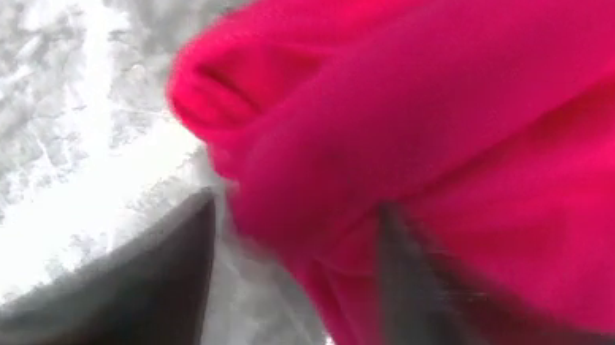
Is the crimson cloth at pixel (577, 76) on the gripper's line, within 4 centimeters?
Nope
how far do I still have to push forward to be even with the crimson cloth at pixel (577, 76)
3.8 centimeters
